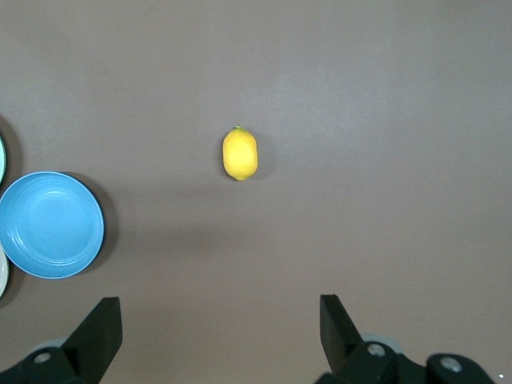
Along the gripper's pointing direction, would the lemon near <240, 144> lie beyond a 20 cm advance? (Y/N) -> Y
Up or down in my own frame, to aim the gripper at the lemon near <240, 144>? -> up
